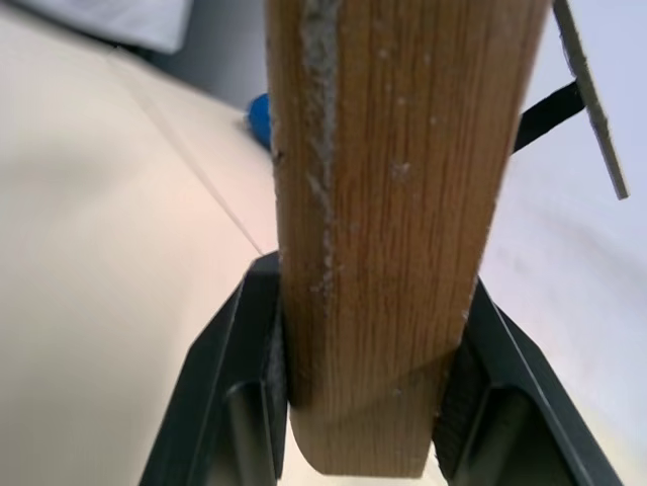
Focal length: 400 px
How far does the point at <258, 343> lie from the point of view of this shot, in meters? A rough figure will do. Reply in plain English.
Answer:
The depth at the point at <258, 343> is 0.06 meters.
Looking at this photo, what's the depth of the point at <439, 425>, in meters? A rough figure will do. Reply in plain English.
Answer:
The point at <439, 425> has a depth from the camera of 0.07 meters.
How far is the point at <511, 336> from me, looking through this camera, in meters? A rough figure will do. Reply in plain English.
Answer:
The distance between the lens and the point at <511, 336> is 0.06 meters.
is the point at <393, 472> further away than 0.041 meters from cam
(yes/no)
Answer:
yes
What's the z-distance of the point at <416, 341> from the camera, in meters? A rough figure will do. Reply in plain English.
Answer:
From where the picture was taken, the point at <416, 341> is about 0.06 meters away.
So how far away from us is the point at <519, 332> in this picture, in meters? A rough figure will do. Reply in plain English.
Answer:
The distance between the camera and the point at <519, 332> comes out to 0.06 meters.
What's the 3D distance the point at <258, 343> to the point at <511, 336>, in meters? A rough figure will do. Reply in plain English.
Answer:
A straight line from the point at <258, 343> to the point at <511, 336> would be 0.04 meters long.
